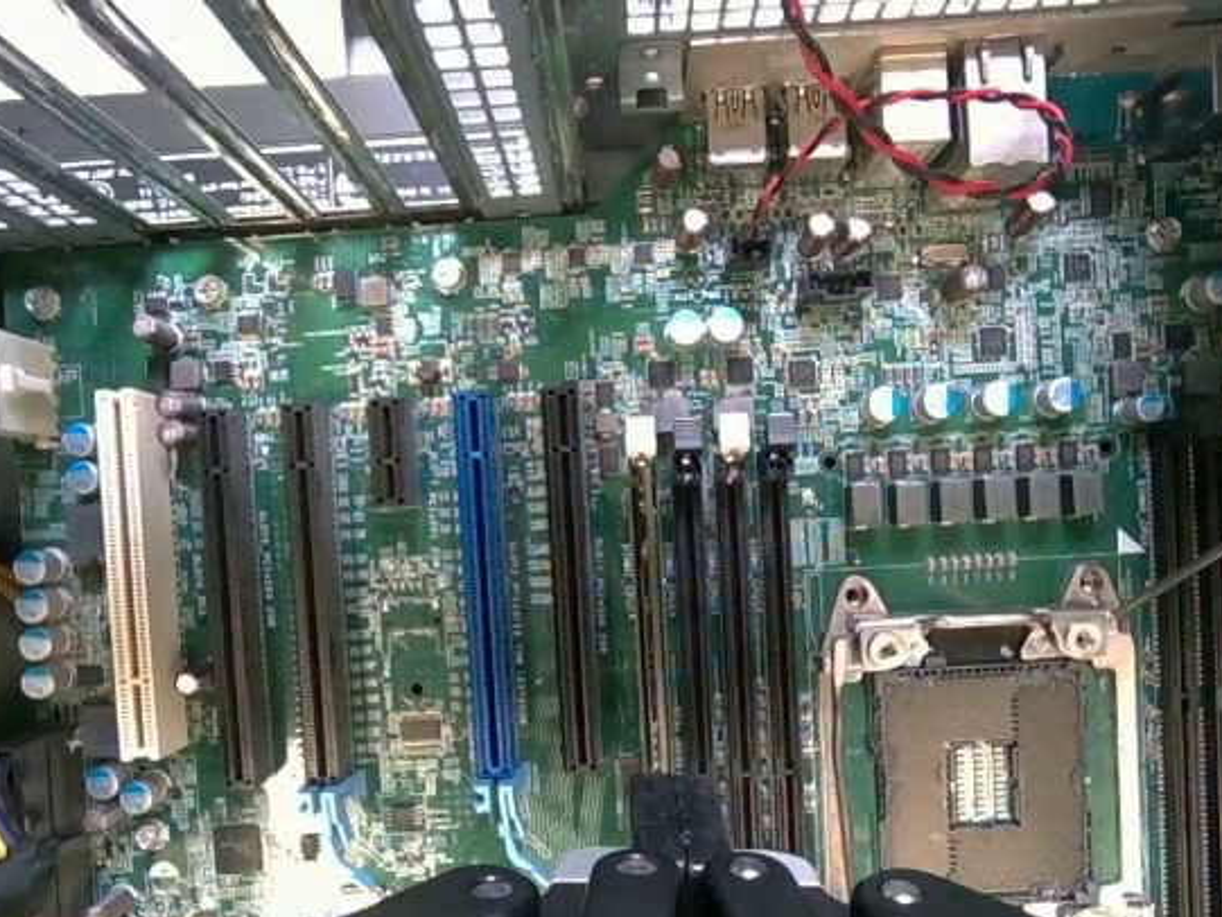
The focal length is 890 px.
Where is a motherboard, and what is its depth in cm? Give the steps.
Pixel: (459, 529)
Edge pixels: (71, 560), (1154, 517)
Size in pixels = sqrt((1154 - 71)**2 + (560 - 517)**2) = 1084 px
True size ~ 26.4 cm
Distance from the camera = focal length * true size / size in pixels = 890 * 26.4 / 1084 = 21.7 cm
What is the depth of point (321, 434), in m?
0.21
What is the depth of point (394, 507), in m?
0.22
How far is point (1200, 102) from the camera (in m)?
0.20
